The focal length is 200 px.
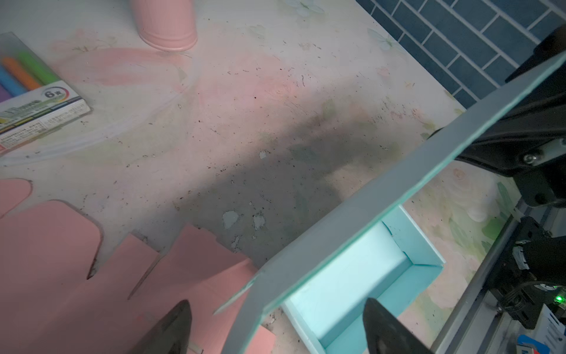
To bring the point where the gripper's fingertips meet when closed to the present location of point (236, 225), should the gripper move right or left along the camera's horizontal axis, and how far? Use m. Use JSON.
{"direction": "left", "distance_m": 0.046}

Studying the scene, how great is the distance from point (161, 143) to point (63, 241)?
0.14m

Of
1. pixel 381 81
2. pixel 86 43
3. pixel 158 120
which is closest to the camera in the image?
pixel 158 120

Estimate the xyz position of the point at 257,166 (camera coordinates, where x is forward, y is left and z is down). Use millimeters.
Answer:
(280, 26, -35)

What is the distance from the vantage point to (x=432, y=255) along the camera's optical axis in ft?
0.75

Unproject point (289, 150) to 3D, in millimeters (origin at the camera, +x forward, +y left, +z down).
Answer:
(306, -21, -62)

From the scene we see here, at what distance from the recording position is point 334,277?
0.787 feet

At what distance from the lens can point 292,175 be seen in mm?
288

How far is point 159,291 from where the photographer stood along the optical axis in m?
0.20

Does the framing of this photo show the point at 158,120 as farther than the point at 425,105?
No

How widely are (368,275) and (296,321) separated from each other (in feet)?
0.38

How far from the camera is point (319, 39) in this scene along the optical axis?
457mm

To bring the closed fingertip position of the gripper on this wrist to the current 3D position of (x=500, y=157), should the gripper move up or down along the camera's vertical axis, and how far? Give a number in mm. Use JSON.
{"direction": "up", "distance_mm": 77}

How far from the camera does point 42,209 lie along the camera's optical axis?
19.7cm

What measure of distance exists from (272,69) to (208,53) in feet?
0.38

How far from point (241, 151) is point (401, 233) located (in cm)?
23.5

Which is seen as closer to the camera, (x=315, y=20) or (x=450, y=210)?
(x=450, y=210)

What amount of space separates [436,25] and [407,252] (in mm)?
612

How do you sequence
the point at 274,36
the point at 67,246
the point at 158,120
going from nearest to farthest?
the point at 67,246 → the point at 158,120 → the point at 274,36

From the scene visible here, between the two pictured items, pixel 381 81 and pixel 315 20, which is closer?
pixel 381 81

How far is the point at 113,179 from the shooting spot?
0.745ft

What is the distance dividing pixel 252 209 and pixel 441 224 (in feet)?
1.01

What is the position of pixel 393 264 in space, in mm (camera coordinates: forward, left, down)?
(259, -154, 86)

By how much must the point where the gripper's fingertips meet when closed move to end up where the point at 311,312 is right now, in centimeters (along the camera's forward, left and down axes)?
(12.6, -4.1, 7.2)

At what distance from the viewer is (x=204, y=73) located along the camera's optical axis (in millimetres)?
327

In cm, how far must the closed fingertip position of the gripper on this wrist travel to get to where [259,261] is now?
13.9

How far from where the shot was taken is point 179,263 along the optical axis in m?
0.21
